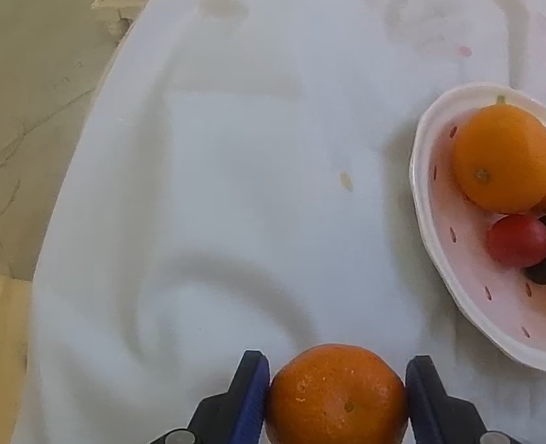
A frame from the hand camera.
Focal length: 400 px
Guess how far point (6, 150) is from the lens. Report lengths in centimeters.
=> 78.1 cm.
Guess how far point (513, 336) is from the lens. Report lengths in centimeters.
=> 18.3 cm.
Guess how far point (121, 418) is from the lens. Report lengths in centimeters.
=> 15.4 cm.
Guess how far point (252, 224) is from the lens. Report lengths in centimeters.
=> 18.1 cm.
Guess how far point (200, 59) is from the lens. Report lengths in centimeters.
=> 23.3 cm.
Guess how far point (44, 151) is from the lens. Report lengths in centimeters.
=> 77.9 cm.
What is the true 3D distance from point (200, 59) to point (6, 150), in centimeters?
=> 80.2 cm.
How far does the camera sit from point (149, 189), in centimeters?
=> 20.3 cm.
